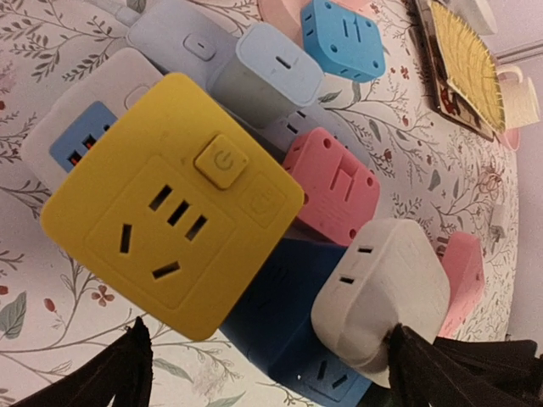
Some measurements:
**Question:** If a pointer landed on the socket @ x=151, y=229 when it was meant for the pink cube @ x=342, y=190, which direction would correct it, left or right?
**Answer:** Right

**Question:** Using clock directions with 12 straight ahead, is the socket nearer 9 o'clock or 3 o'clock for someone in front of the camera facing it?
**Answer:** 3 o'clock

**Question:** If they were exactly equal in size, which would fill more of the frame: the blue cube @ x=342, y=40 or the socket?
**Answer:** The socket

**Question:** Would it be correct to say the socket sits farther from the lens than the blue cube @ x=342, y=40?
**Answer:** No

